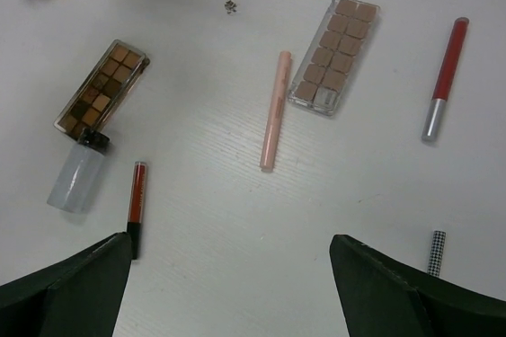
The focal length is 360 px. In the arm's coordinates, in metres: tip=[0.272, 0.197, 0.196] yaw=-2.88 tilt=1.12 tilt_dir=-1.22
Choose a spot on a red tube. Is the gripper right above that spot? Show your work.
Red tube: at (446, 75)
Where the gripper would land: (270, 265)
Error right in the picture ~ 0.175 m
Error up in the picture ~ 0.174 m
Picture right, in the arm's axes = (cos(yaw), sin(yaw)) = (cos(-2.88), sin(-2.88)) = (-0.966, -0.259)
Picture up, in the arm's axes = (-sin(yaw), cos(yaw)) = (0.259, -0.966)
Move = error right * picture right + error up * picture up = 0.175 * (-0.966, -0.259) + 0.174 * (0.259, -0.966) = (-0.124, -0.213) m
New position = tip + move = (0.272, 0.197) + (-0.124, -0.213) = (0.148, -0.016) m
Length of the move = sqrt((-0.124)**2 + (-0.213)**2) = 0.246 m
Lined up (within 0.02 m)? 0.246 >= 0.02, so no
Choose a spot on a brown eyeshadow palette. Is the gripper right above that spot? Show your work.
Brown eyeshadow palette: at (122, 63)
Where the gripper would land: (270, 265)
Error right in the picture ~ -0.166 m
Error up in the picture ~ 0.236 m
Picture right, in the arm's axes = (cos(yaw), sin(yaw)) = (cos(-2.88), sin(-2.88)) = (-0.966, -0.259)
Picture up, in the arm's axes = (-sin(yaw), cos(yaw)) = (0.259, -0.966)
Move = error right * picture right + error up * picture up = -0.166 * (-0.966, -0.259) + 0.236 * (0.259, -0.966) = (0.221, -0.185) m
New position = tip + move = (0.272, 0.197) + (0.221, -0.185) = (0.493, 0.012) m
Length of the move = sqrt(0.221**2 + (-0.185)**2) = 0.288 m
Lined up (within 0.02 m)? 0.288 >= 0.02, so no
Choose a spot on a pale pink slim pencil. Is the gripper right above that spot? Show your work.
Pale pink slim pencil: at (284, 62)
Where the gripper would land: (270, 265)
Error right in the picture ~ 0.023 m
Error up in the picture ~ 0.208 m
Picture right, in the arm's axes = (cos(yaw), sin(yaw)) = (cos(-2.88), sin(-2.88)) = (-0.966, -0.259)
Picture up, in the arm's axes = (-sin(yaw), cos(yaw)) = (0.259, -0.966)
Move = error right * picture right + error up * picture up = 0.023 * (-0.966, -0.259) + 0.208 * (0.259, -0.966) = (0.032, -0.207) m
New position = tip + move = (0.272, 0.197) + (0.032, -0.207) = (0.304, -0.010) m
Length of the move = sqrt(0.032**2 + (-0.207)**2) = 0.209 m
Lined up (within 0.02 m)? 0.209 >= 0.02, so no
